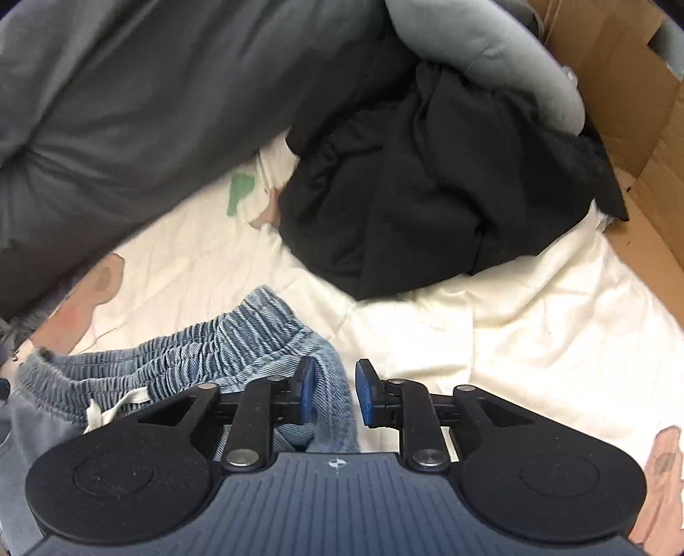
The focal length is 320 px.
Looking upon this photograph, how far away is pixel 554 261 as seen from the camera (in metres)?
0.22

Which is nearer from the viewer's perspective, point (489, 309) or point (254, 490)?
point (254, 490)

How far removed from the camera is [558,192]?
19.7cm

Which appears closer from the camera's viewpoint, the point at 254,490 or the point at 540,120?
the point at 254,490

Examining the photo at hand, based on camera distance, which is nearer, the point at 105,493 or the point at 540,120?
the point at 105,493

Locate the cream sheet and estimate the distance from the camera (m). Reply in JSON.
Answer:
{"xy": [492, 342], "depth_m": 0.209}

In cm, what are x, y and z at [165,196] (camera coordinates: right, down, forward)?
(-20.4, -11.0, 31.4)

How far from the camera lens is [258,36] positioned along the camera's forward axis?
0.23 meters

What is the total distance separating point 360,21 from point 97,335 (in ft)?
1.39

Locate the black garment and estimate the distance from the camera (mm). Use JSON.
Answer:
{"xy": [428, 193], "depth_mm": 210}

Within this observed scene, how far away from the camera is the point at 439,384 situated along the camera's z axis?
0.664 ft

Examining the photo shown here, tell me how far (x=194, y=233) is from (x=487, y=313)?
0.939 ft

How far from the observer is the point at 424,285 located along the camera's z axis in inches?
8.84

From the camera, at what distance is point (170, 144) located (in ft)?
0.92

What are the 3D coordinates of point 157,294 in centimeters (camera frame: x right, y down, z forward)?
(-18.2, 0.2, 27.6)

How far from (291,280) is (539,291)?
197mm

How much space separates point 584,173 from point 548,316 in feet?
0.39

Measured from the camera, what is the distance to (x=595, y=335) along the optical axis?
0.662ft

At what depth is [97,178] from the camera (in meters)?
0.26
